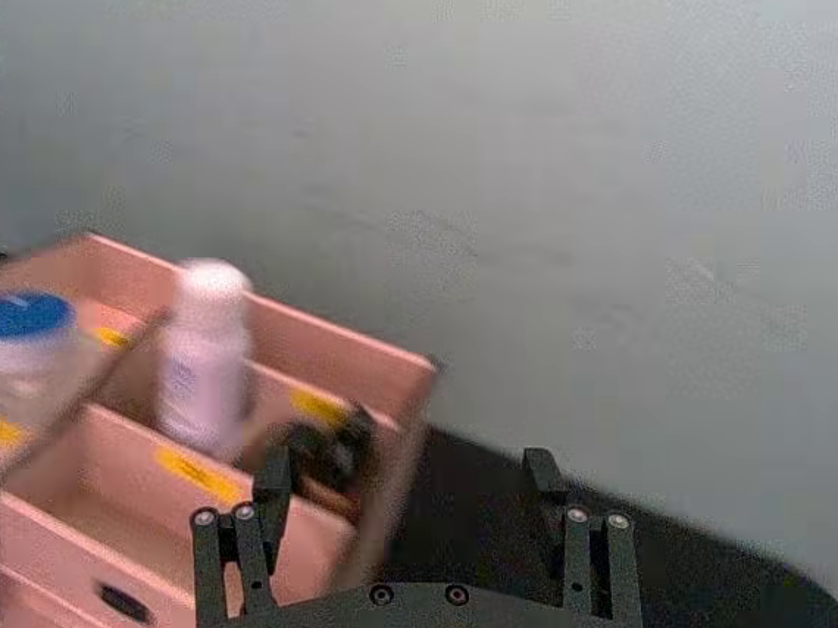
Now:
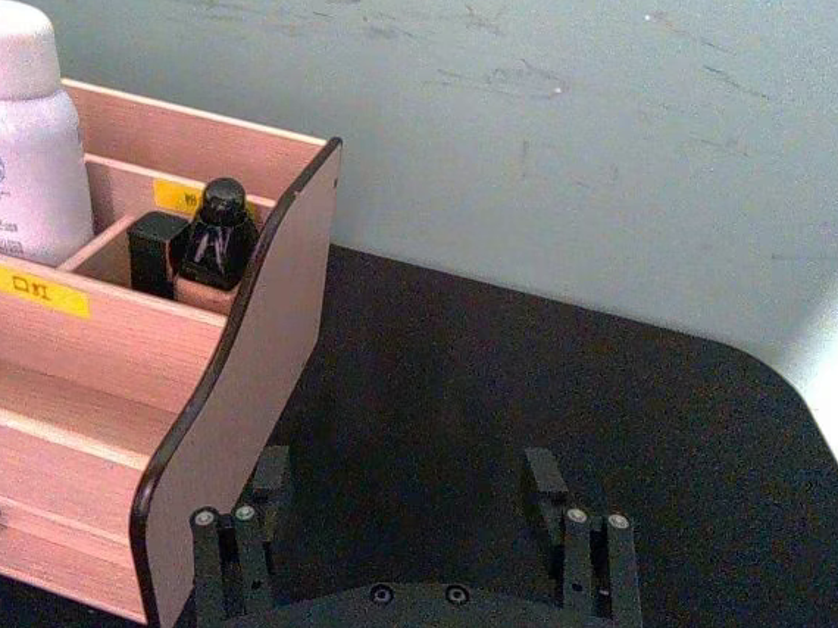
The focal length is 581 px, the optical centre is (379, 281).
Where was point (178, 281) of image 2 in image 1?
[309, 484]
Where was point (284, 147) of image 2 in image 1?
[397, 366]
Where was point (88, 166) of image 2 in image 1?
[244, 372]
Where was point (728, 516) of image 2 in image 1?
out of view
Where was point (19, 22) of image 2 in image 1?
[231, 288]
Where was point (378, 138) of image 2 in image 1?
[468, 338]
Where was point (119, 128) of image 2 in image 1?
[265, 328]
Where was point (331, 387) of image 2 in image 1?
[409, 569]
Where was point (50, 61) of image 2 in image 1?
[244, 310]
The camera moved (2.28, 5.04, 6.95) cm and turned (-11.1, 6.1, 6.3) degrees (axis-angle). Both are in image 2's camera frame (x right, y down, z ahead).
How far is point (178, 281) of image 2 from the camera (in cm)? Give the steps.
Same point in image 1: (309, 484)
Lens distortion: small
Corrected for the turn = (309, 484) rotated by (11.1, -6.1, -6.3) degrees = (266, 376)
Shift in y = 376 - 281 = 95 px
Pixels from centre = 376 - 281 = 95 px
Depth = (focal length × move down - pixels from centre × move ahead) / shift = (581 × 5.04 - 95 × 6.95) / 95 = (2928.24 - 660.25) / 95 = 2267.99 / 95 = 23.9 cm
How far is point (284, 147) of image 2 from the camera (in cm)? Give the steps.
Same point in image 1: (397, 366)
Lens distortion: small
Corrected for the turn = (397, 366) rotated by (11.1, -6.1, -6.3) degrees = (338, 254)
Shift in y = 254 - 147 = 107 px
Pixels from centre = 254 - 281 = -27 px
Depth = (focal length × move down - pixels from centre × move ahead) / shift = (581 × 5.04 - (-27) × 6.95) / 107 = (2928.24 - (-187.65)) / 107 = 3115.89 / 107 = 29.1 cm
